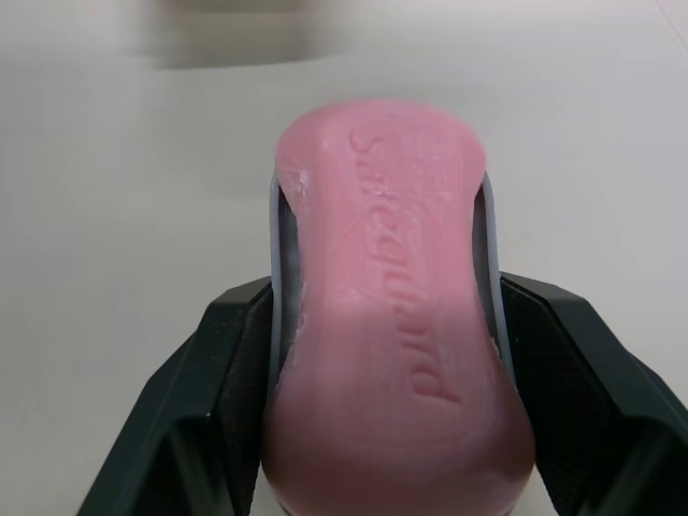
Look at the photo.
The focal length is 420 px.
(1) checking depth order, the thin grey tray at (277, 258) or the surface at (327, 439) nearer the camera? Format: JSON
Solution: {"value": "surface at (327, 439)"}
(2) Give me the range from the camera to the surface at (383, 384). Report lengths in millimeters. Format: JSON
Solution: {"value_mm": 64}
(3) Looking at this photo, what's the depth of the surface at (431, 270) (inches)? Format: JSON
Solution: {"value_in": 3}
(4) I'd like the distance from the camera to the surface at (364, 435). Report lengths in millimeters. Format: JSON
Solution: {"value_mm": 62}
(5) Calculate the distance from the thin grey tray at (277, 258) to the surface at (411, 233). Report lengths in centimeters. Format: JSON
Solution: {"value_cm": 3}
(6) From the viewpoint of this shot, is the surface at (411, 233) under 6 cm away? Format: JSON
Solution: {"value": false}
